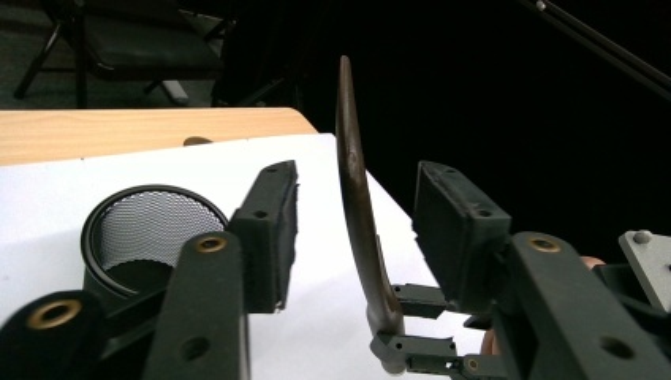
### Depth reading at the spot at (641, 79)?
Looking through the camera, the spot at (641, 79) is about 819 millimeters away.

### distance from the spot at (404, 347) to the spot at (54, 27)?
distance from the spot at (404, 347) to the spot at (54, 27) is roughly 1115 millimeters

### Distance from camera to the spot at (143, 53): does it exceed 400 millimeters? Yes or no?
yes

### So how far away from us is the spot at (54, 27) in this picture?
The camera sees the spot at (54, 27) at a depth of 852 millimeters.

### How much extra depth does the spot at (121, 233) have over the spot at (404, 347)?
The front-to-back separation from the spot at (404, 347) back to the spot at (121, 233) is 79 millimeters.

